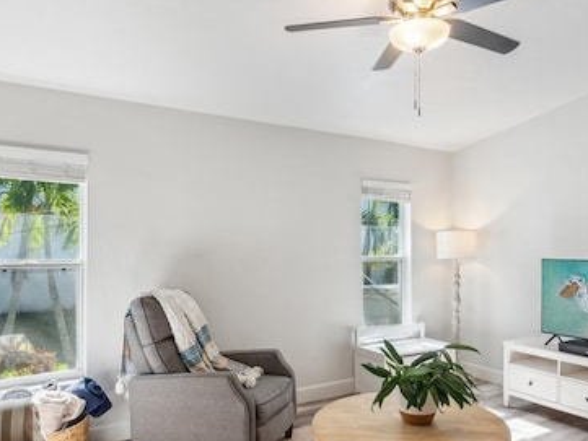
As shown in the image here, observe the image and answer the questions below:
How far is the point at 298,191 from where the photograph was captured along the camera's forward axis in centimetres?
392

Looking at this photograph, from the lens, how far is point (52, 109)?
3.10m

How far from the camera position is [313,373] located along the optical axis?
3858 millimetres

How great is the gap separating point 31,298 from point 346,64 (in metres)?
2.51

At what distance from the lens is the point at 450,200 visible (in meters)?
4.80

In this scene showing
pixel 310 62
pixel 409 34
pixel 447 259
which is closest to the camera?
pixel 409 34

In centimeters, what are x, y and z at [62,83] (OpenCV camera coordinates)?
(-143, -84, 306)

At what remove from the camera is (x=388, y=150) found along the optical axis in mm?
4418

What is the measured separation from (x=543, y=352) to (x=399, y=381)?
194 centimetres

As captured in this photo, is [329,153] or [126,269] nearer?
[126,269]

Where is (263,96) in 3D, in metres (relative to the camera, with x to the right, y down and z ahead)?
(-0.20, -0.88, 3.36)

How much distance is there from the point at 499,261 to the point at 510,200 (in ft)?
1.93

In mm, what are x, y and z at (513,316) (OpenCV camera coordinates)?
(2080, 908, 4046)

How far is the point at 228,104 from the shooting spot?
11.4 feet

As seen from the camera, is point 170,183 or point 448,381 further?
point 170,183

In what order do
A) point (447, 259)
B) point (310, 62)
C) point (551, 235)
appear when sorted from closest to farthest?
point (310, 62) < point (551, 235) < point (447, 259)

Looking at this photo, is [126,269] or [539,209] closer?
[126,269]

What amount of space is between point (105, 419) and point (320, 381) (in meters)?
1.70

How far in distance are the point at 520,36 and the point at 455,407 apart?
2.21 m

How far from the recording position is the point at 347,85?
324 cm

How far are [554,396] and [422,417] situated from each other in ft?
5.98

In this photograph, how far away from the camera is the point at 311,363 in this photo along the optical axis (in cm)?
386

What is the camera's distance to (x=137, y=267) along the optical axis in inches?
128
